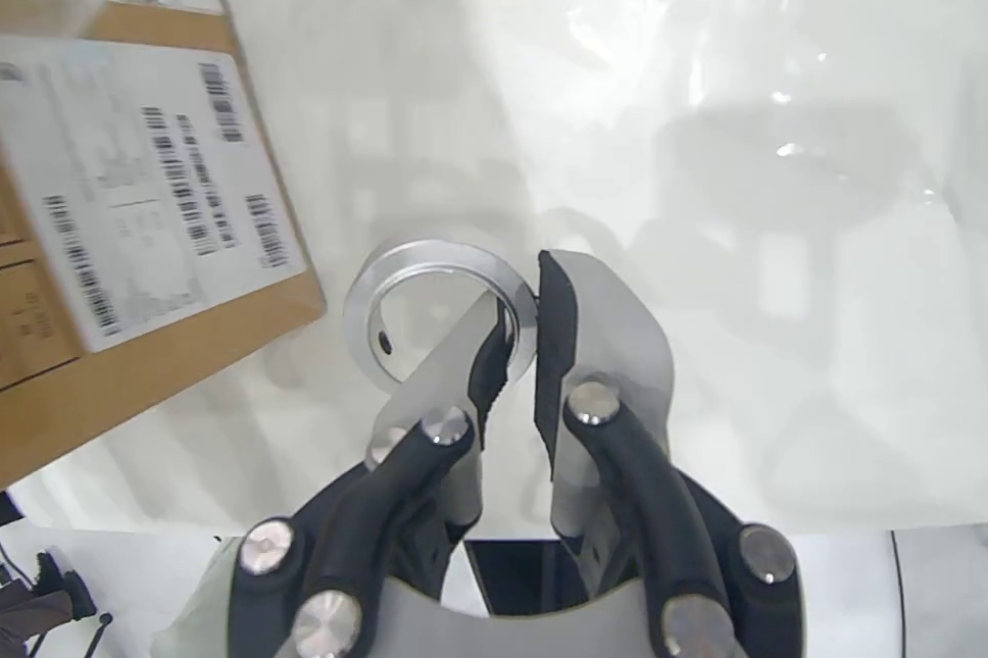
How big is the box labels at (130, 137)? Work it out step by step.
True size ~ 10.0 cm
Edges: (92, 39), (197, 312)
Size in the image = sqrt((197 - 92)**2 + (312 - 39)**2) = 292 px
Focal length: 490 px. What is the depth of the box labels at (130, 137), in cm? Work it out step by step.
Depth = focal length * true size / size in the image = 490 * 10.0 / 292 = 16.8 cm
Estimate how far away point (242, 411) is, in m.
0.312
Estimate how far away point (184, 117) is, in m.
0.189
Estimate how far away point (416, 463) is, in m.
0.079
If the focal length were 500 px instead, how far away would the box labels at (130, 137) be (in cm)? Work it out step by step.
Depth = focal length * true size / size in the image = 500 * 10.0 / 292 = 17.1 cm
